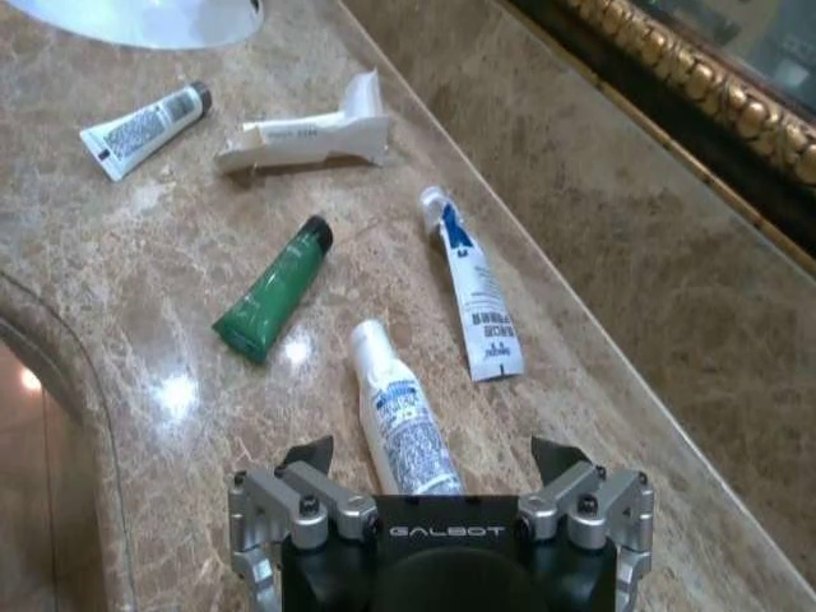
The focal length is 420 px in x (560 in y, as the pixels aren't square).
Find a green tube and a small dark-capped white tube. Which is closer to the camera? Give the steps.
Green tube: at (270, 287), depth ≈ 28.0 cm
Small dark-capped white tube: at (144, 126), depth ≈ 33.6 cm
Comparison: 28.0 < 33.6
Closer to the camera: green tube
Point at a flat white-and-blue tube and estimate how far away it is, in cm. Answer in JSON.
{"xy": [472, 287], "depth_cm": 32.7}
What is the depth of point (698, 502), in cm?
29.8
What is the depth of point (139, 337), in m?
0.252
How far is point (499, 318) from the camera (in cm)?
32.8
